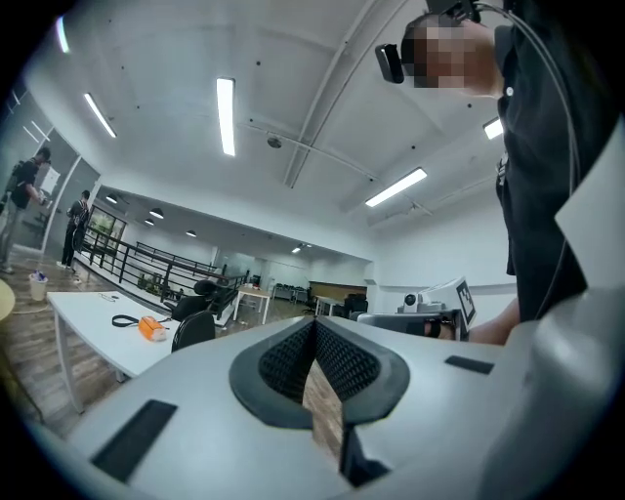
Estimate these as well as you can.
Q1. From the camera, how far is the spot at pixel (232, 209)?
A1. 2.88 m, roughly.

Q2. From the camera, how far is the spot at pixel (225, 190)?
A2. 2.87 m, roughly.

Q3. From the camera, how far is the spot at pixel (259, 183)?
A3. 3.18 m, roughly.

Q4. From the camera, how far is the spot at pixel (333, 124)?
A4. 1.73 m, roughly.

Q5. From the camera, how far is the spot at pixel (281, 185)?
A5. 3.38 m, roughly.

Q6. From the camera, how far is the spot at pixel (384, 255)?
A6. 3.71 m, roughly.

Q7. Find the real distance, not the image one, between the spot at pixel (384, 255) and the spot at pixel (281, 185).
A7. 3.21 m or so.

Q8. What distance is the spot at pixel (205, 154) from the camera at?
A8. It's about 2.74 m away.

